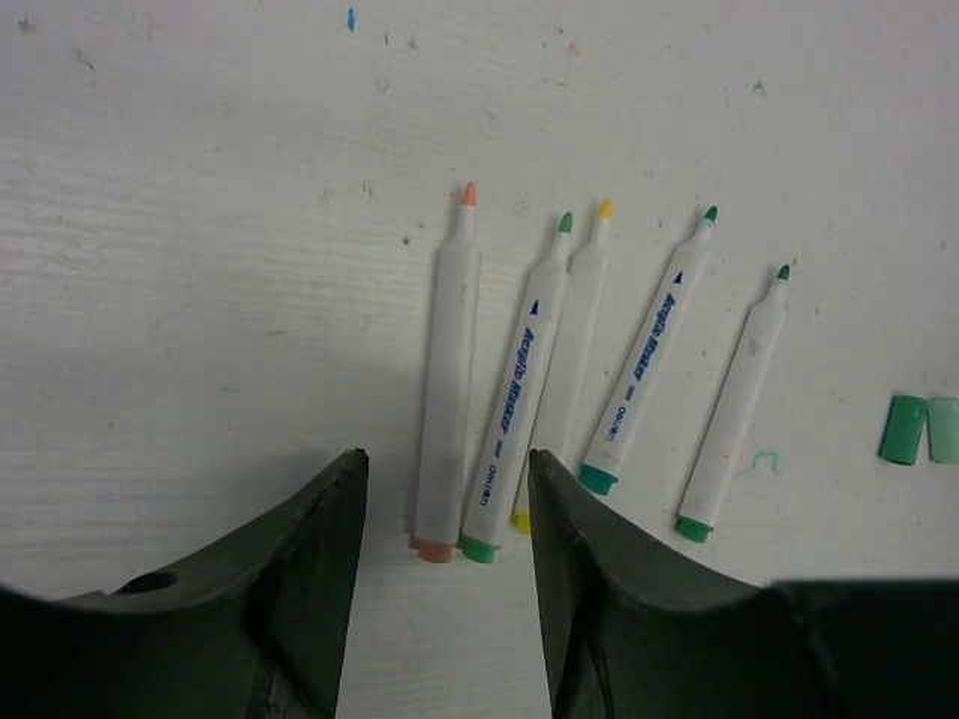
Prompt: From the wrist camera view, how far is the dark green cap at x=907, y=412 from the fingertips?
Options: 162.5 centimeters | 43.1 centimeters | 22.2 centimeters | 83.7 centimeters
Response: 22.2 centimeters

